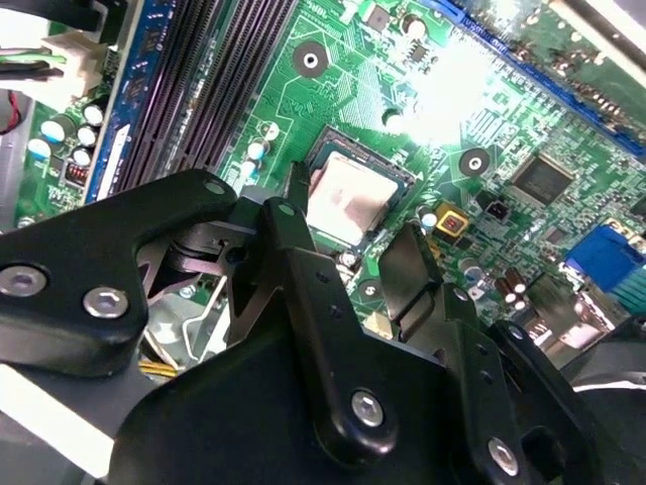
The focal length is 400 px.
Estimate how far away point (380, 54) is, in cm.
13.7
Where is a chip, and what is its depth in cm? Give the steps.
Position in the image: (541, 181)
Edges: (529, 197), (554, 163)
Size in the image = √((554 − 529)² + (197 − 163)²) = 42 px
Real size ≈ 1.6 cm
Distance = focal length × real size ÷ size in the image = 400 × 1.6 ÷ 42 = 15.2 cm
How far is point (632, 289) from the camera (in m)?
0.157
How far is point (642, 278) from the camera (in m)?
0.155
